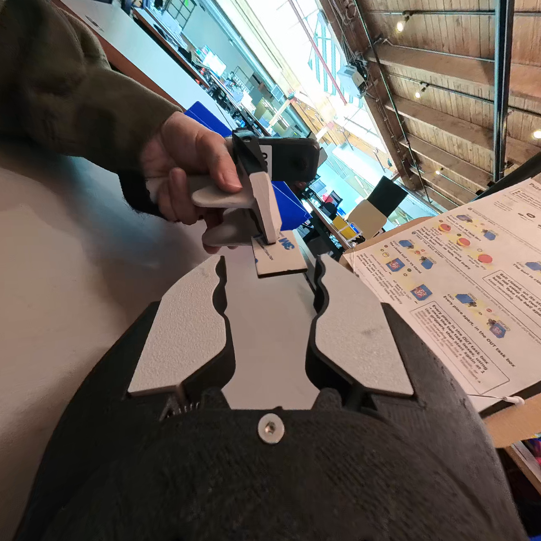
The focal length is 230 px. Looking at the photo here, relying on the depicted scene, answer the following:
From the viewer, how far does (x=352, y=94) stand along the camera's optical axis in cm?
479.1

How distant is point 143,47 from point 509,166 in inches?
215.84

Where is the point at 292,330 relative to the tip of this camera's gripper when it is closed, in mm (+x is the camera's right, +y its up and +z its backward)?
(33, -98, -195)

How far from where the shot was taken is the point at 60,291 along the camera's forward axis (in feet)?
0.49

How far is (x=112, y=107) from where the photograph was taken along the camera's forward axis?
19.4 centimetres

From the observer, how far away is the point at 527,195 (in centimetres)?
45.1

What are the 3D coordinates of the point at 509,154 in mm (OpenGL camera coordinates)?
(3821, 1862, -3636)

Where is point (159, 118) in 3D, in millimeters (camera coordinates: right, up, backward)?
(-101, 138, -206)

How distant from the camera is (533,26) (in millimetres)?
2390

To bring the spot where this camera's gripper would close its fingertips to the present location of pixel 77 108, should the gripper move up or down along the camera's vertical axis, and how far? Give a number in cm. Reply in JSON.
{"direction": "up", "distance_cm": 12.7}

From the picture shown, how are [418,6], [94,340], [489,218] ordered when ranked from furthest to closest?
[418,6], [489,218], [94,340]

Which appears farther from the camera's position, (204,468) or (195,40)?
(195,40)

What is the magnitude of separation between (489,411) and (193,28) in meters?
6.86

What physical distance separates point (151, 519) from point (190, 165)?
0.744 feet

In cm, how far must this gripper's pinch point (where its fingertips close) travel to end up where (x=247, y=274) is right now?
21.5

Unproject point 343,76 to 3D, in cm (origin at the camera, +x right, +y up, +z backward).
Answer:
(146.5, 389.6, -456.5)

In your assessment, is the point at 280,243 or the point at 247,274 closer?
the point at 280,243

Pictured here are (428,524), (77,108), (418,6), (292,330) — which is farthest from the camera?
(418,6)

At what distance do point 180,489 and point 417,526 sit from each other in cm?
4.1

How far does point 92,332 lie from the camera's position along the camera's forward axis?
149 millimetres

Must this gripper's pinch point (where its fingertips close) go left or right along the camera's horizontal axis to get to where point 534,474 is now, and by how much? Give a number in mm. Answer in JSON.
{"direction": "right", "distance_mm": 1139}

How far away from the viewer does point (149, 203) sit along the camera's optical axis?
21.4cm

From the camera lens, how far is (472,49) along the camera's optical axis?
10.091ft

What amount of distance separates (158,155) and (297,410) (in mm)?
241

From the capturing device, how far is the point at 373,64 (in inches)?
181.45

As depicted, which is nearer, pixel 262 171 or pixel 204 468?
pixel 204 468

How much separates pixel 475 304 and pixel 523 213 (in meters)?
0.24
